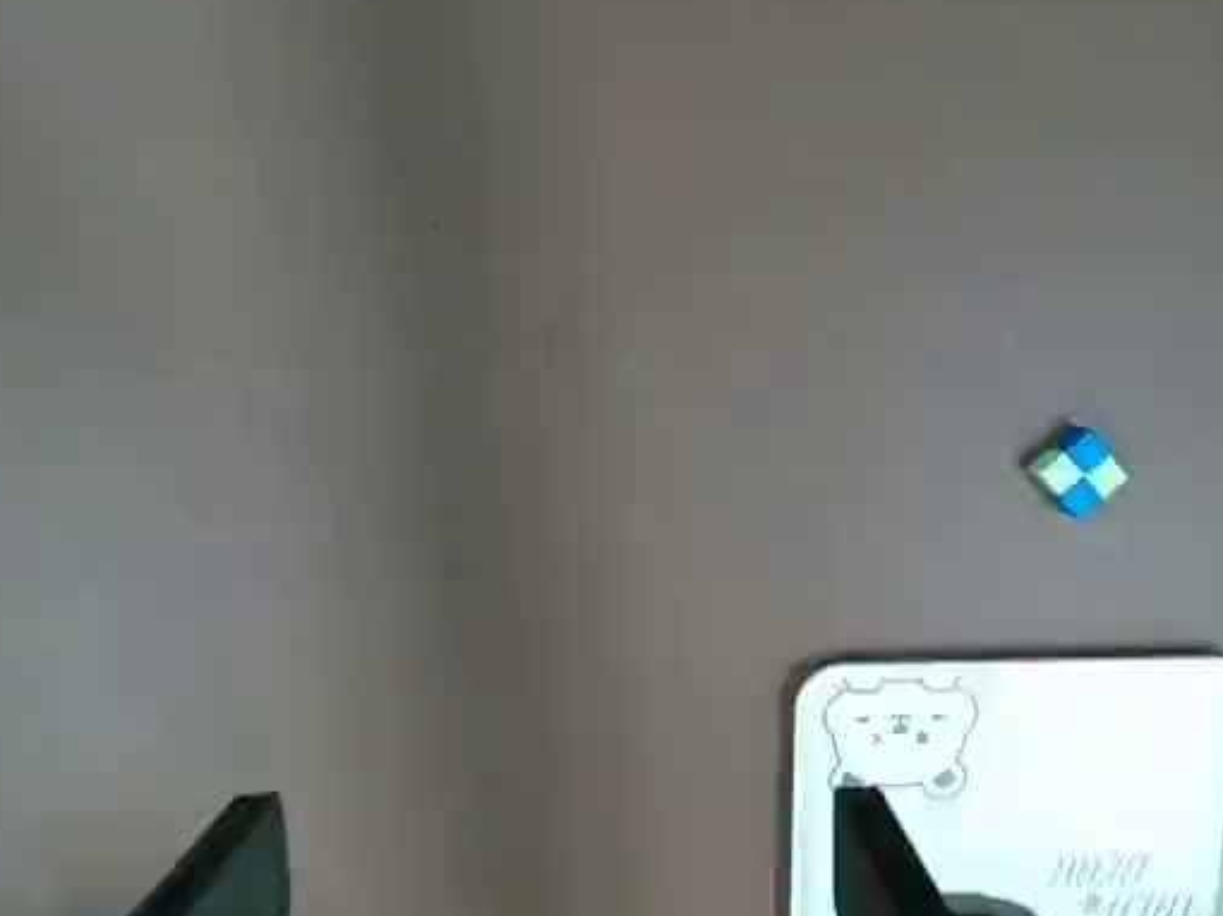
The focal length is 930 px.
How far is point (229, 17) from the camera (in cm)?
53.8
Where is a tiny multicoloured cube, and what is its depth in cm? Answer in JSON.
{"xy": [1077, 471], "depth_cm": 56.3}
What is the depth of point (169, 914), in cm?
10.7
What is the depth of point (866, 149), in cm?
54.9
